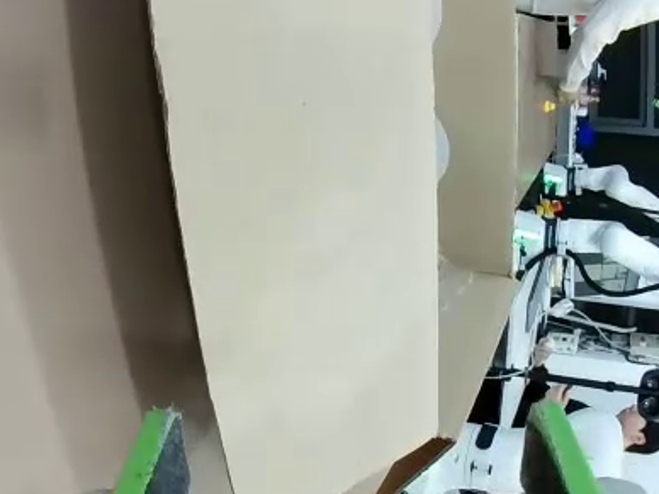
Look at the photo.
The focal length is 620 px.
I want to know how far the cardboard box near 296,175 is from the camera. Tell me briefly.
The depth of the cardboard box near 296,175 is 0.230 m.

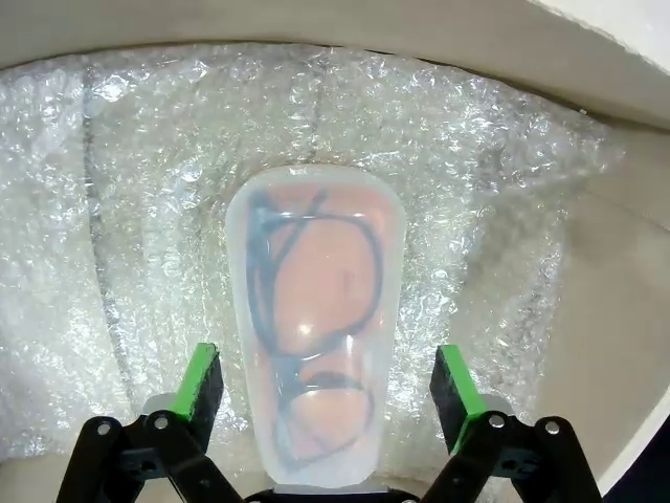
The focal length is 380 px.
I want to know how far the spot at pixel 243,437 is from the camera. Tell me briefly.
The depth of the spot at pixel 243,437 is 0.197 m.

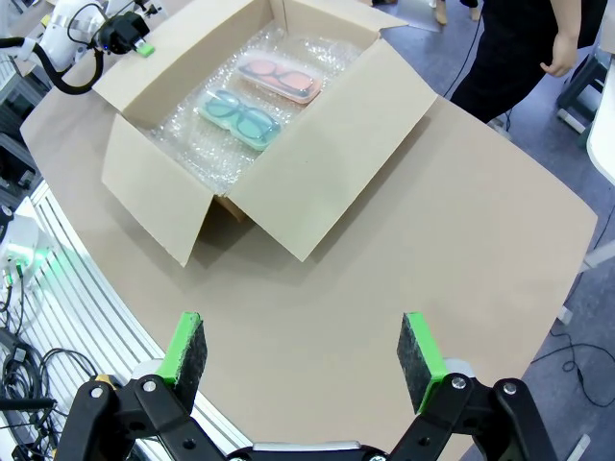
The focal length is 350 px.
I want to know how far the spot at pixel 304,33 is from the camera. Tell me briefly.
The depth of the spot at pixel 304,33 is 0.583 m.

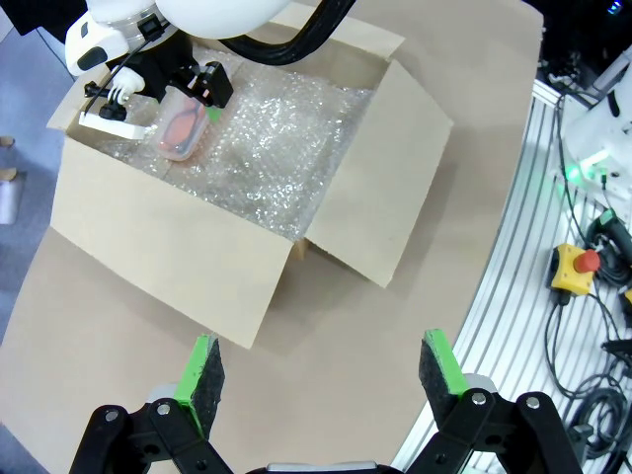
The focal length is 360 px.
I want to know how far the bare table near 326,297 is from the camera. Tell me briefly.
The depth of the bare table near 326,297 is 0.427 m.

